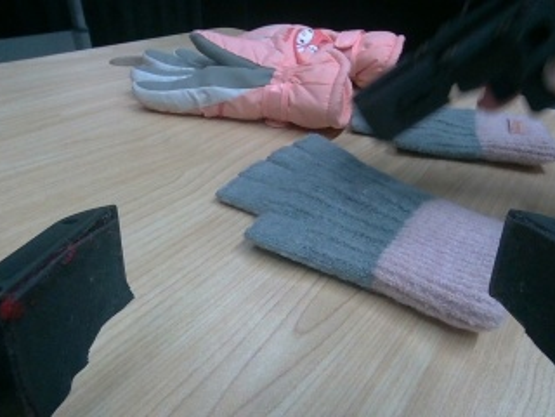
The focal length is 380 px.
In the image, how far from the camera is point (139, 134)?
0.30 metres

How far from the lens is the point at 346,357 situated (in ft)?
0.48

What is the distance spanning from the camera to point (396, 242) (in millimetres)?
181

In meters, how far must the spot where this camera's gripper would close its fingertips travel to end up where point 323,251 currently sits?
0.07

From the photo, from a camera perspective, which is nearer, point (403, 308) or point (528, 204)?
point (403, 308)

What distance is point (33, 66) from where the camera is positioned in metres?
0.42

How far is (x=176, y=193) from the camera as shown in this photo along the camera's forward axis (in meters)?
0.23

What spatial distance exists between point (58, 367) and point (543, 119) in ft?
1.50

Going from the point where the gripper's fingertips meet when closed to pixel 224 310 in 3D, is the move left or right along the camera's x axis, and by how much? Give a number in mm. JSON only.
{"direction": "left", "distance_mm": 31}

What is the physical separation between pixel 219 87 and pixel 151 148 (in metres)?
0.08

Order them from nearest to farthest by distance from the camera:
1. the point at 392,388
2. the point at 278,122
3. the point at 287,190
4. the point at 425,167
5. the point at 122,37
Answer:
1. the point at 392,388
2. the point at 287,190
3. the point at 425,167
4. the point at 278,122
5. the point at 122,37

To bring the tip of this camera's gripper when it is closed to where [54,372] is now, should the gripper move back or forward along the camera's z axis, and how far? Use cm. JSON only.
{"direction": "back", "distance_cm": 4.9}

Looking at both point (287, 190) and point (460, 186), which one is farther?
point (460, 186)

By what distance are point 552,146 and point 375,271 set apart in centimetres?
20.8

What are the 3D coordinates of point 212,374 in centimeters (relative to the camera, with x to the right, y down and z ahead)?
(-2.4, 6.1, 13.8)

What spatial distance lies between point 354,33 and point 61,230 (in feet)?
1.31

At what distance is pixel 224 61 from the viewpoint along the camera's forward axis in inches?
13.30

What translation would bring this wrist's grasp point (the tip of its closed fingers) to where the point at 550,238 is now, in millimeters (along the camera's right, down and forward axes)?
(46, -2, -38)

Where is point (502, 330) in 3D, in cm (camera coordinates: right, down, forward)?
(9.6, 5.2, 16.1)

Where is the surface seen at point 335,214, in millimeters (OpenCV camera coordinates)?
(31, 3, 204)

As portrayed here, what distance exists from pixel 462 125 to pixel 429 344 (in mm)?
219

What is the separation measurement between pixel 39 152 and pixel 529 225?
0.29 meters

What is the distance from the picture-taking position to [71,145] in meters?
0.28

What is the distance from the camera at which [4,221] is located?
0.20 meters

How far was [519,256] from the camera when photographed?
0.08 meters

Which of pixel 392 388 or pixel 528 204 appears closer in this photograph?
pixel 392 388

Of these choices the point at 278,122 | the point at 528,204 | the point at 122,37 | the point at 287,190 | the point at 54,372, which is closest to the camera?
the point at 54,372
